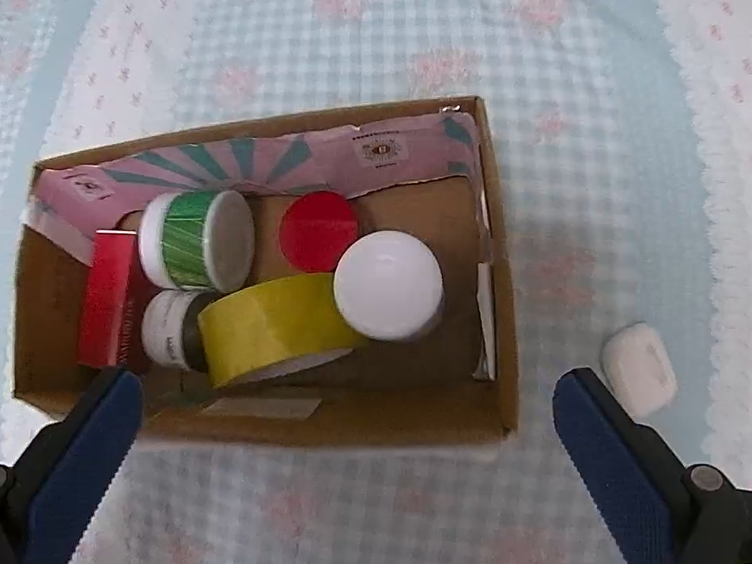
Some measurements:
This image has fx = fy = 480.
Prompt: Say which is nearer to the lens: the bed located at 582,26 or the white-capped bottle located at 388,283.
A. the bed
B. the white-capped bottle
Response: B

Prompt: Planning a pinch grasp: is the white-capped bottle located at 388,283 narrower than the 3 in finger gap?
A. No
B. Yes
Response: B

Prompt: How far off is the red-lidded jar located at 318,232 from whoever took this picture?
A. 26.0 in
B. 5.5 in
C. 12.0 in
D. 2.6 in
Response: C

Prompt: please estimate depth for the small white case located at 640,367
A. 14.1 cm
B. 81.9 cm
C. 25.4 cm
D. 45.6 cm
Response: C

